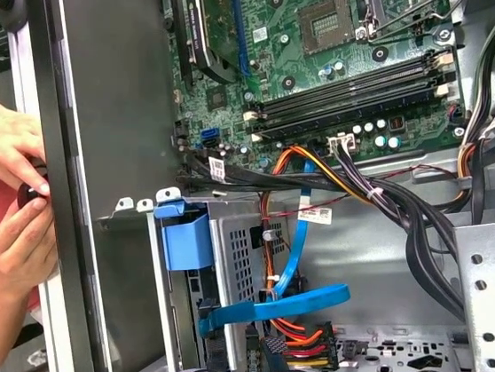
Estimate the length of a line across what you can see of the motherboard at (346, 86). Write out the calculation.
Actual size ≈ 25.2 cm
Edge pixels: (174, 86), (458, 86)
Size in pixels = 458 - 174 = 284 px
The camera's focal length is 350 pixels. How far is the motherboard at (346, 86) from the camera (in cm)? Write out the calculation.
Distance = focal length · actual size / size in pixels = 350 · 25.2 / 284 = 31.1 cm
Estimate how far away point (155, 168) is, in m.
0.32
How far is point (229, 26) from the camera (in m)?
0.30
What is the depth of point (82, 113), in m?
0.23
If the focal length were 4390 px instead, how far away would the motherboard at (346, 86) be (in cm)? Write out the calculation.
Distance = focal length · actual size / size in pixels = 4390 · 25.2 / 284 = 389.5 cm
